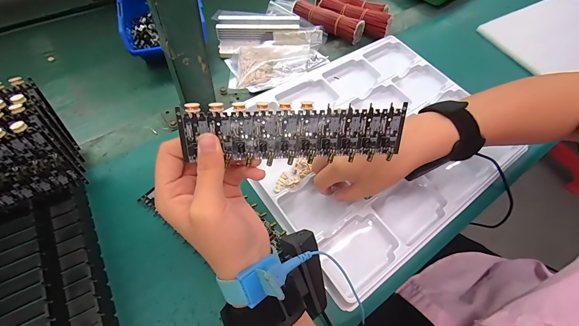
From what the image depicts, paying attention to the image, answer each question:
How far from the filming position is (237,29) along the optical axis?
0.471m

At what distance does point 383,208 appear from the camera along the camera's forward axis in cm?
33.9

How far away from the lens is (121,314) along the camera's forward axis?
261 millimetres

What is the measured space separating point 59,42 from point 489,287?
739 millimetres

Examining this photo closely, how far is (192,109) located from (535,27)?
70.7 cm

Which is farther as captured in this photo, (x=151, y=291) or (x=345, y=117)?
(x=151, y=291)

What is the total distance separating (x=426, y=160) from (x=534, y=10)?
56.6cm

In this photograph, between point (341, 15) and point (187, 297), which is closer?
point (187, 297)

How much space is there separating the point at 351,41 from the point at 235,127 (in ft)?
1.244

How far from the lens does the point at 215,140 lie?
192 mm

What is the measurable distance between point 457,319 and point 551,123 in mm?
248

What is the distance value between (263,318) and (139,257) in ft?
0.528

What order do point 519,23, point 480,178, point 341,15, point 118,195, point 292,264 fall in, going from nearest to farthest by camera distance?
1. point 292,264
2. point 118,195
3. point 480,178
4. point 341,15
5. point 519,23

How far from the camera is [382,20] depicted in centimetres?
48.5

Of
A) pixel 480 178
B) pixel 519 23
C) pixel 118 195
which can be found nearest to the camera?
pixel 118 195

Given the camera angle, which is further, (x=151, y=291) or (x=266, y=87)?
(x=266, y=87)

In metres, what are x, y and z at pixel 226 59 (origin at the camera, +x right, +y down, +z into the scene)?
(-0.107, -0.175, 0.471)

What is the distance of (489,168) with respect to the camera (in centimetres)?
36.8

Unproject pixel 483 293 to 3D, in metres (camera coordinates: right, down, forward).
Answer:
(0.250, 0.167, 0.359)

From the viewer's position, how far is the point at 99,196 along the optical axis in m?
0.315

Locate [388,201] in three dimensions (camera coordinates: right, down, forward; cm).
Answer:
(12.3, 4.7, 34.6)

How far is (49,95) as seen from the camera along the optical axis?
0.408 metres

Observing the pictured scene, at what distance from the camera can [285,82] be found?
0.420 meters
